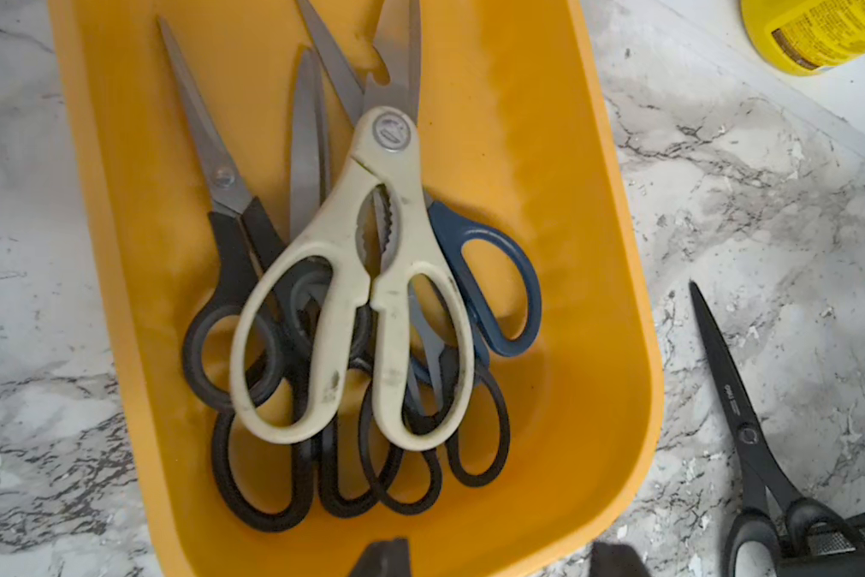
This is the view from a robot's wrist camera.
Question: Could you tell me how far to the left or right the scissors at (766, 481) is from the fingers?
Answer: Should be 5.5 inches to the right.

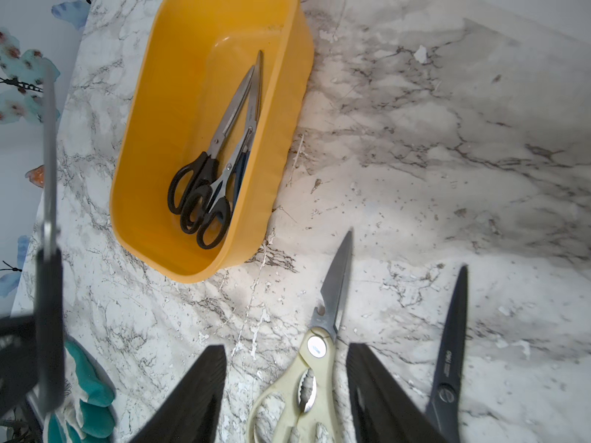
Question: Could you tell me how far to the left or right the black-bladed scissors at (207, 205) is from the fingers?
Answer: Should be 2.8 inches to the left.

